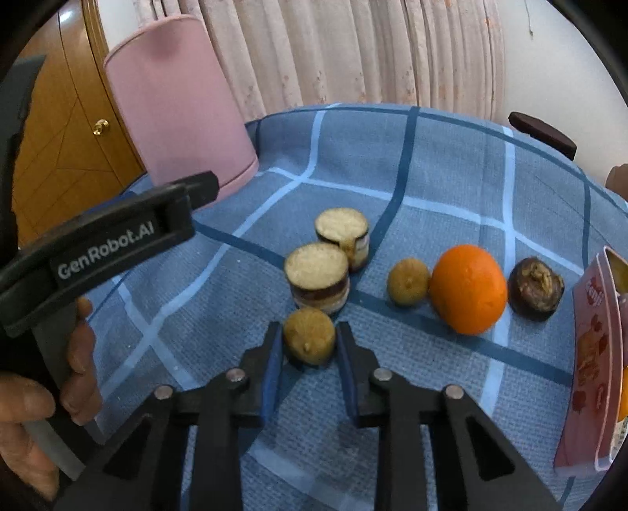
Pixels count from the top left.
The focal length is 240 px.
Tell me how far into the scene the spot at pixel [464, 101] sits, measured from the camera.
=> 1094 mm from the camera.
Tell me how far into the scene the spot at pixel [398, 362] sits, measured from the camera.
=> 110 mm from the camera.
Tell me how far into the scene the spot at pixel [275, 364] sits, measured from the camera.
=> 95 mm from the camera.
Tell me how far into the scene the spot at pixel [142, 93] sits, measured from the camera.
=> 143 mm from the camera.
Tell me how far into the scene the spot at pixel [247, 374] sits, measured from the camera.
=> 78 mm from the camera.
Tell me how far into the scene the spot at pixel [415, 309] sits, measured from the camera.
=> 127 mm from the camera.
